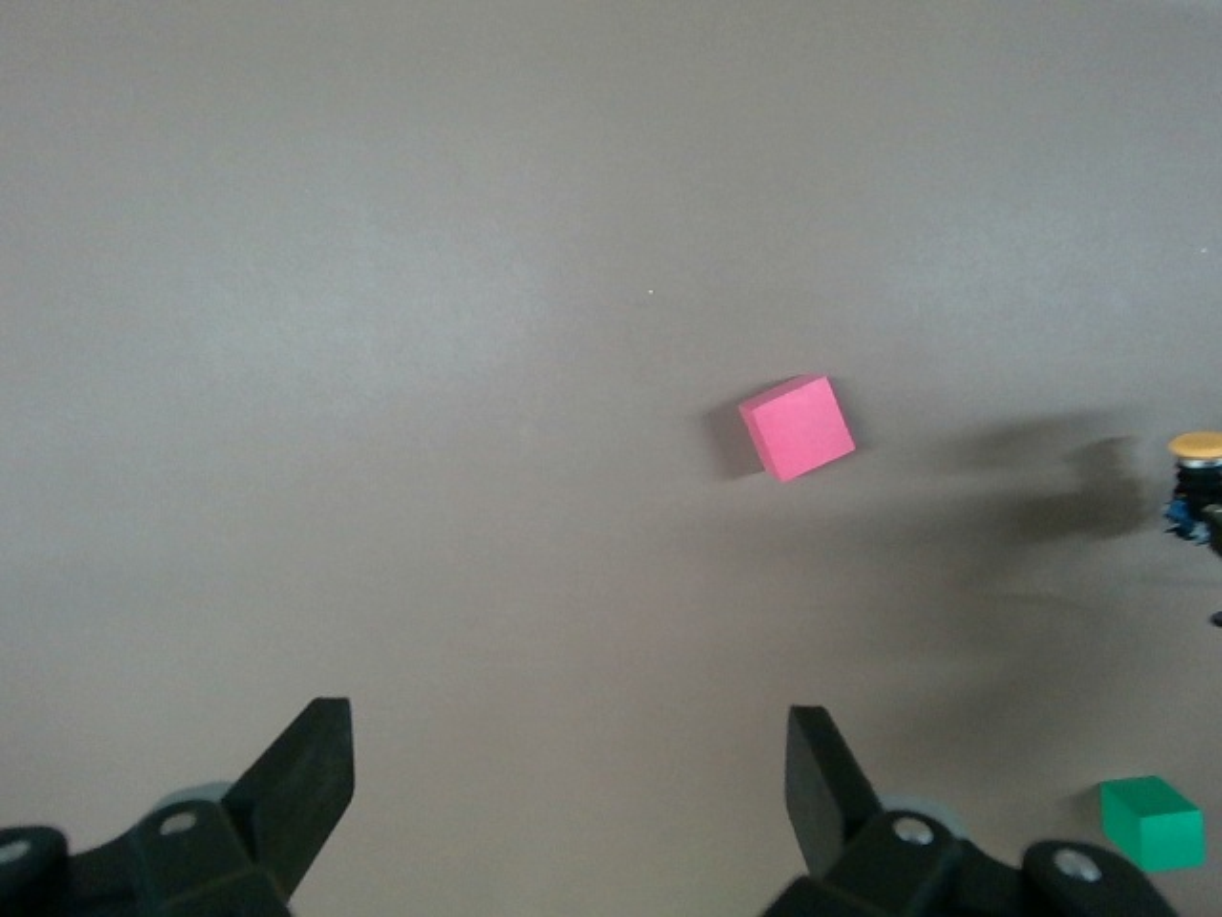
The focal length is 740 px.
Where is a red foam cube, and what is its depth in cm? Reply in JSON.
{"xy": [795, 421], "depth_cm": 53.8}
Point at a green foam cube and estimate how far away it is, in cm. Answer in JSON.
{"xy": [1152, 822], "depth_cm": 59.4}
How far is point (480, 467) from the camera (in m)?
0.60
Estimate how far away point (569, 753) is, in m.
0.64
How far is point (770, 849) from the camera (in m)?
0.65
